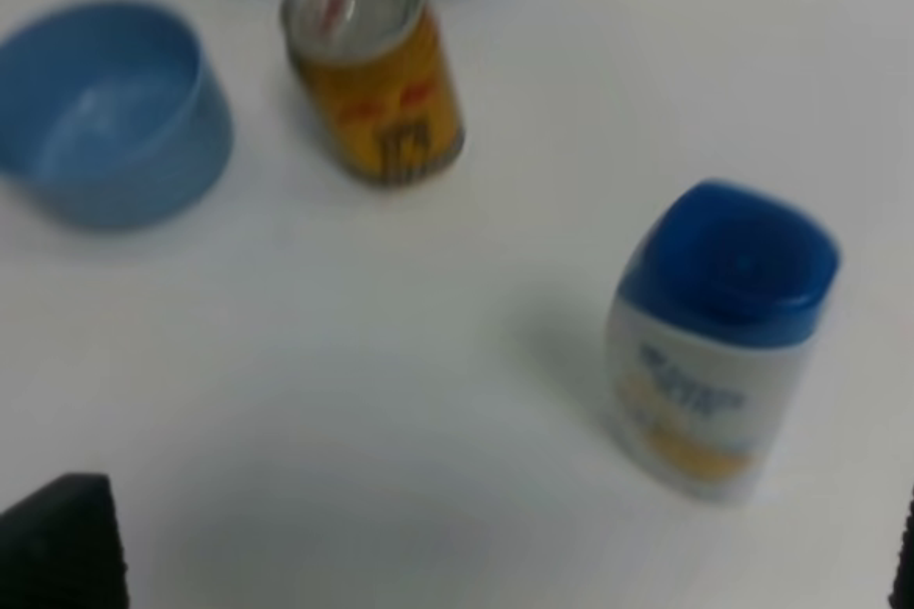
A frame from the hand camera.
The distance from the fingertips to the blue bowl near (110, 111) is 44.1 cm.
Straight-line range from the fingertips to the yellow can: 29.7 cm.
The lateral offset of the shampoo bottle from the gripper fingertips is 5.5 cm right.
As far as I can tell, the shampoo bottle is 23.9 cm from the camera.
